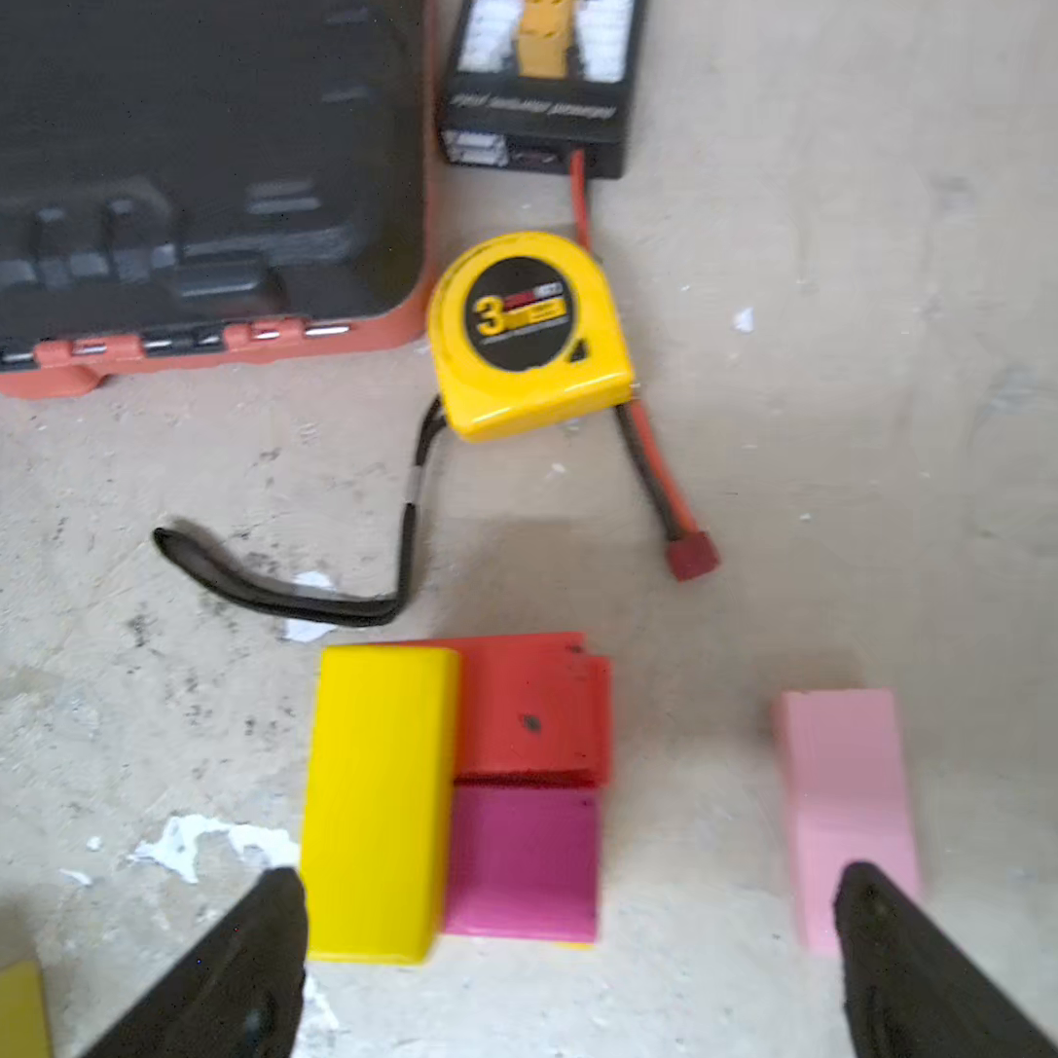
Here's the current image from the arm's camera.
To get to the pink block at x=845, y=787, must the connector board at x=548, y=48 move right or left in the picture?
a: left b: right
b
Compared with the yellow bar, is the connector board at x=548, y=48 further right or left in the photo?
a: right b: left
a
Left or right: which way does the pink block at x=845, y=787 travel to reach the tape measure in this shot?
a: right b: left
b
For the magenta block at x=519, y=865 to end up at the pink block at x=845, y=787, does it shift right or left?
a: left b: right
b
